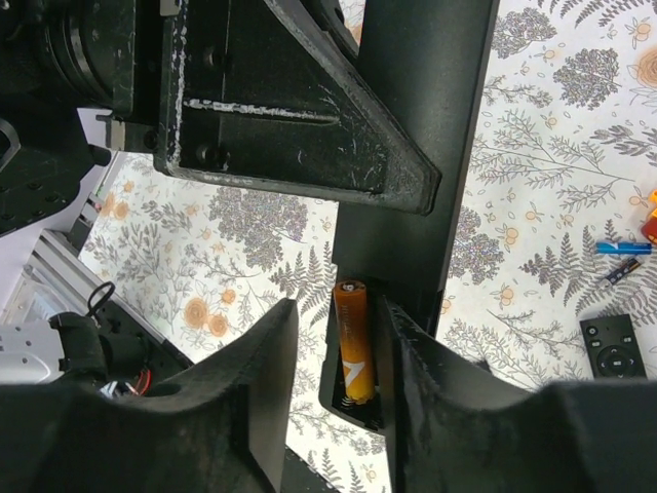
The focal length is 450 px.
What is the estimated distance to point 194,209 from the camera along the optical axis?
619mm

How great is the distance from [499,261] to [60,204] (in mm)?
372

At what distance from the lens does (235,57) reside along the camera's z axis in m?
0.144

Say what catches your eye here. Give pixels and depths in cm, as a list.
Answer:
- slim black remote control [458,123]: 12.3 cm
- orange battery [353,340]: 14.4 cm

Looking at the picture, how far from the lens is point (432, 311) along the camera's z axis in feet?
0.450

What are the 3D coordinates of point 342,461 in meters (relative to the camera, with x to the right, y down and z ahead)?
(0.015, 0.232, 0.474)

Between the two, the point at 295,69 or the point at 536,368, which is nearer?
the point at 295,69

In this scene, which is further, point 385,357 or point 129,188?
point 129,188

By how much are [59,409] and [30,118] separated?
8.74 inches

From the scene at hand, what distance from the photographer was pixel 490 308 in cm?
43.3

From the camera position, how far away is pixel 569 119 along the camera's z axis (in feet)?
1.406

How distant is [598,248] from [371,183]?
0.355 meters

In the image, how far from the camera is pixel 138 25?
13.9 cm

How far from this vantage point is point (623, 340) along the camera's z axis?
0.370 m

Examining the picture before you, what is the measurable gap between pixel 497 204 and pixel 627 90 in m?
0.157

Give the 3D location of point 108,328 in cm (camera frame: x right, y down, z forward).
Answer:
(-31.4, 11.7, 63.6)

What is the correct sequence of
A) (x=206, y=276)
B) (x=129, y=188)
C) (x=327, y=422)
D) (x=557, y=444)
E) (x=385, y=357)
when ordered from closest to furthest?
(x=557, y=444) → (x=385, y=357) → (x=327, y=422) → (x=206, y=276) → (x=129, y=188)

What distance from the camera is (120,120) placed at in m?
0.141
